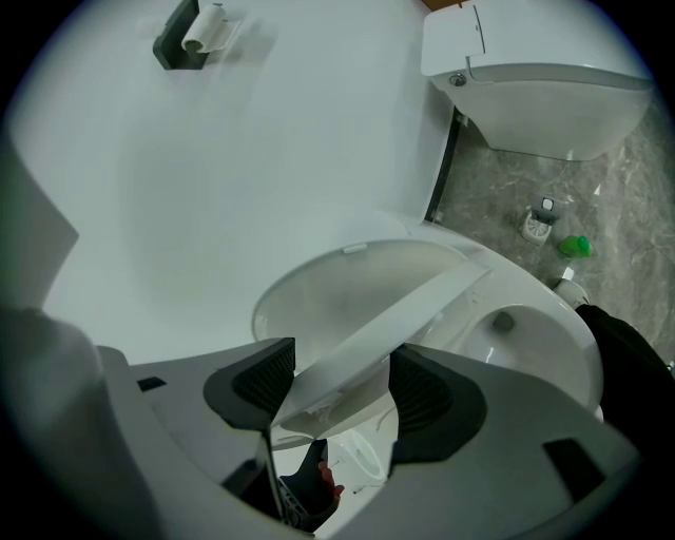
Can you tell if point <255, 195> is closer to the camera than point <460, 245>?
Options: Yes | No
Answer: No
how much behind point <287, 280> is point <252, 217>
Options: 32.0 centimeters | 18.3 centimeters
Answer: 18.3 centimeters
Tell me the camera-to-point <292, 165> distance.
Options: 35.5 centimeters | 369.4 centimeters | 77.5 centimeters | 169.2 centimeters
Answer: 35.5 centimeters
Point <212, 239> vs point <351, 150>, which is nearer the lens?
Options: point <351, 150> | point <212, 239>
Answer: point <212, 239>
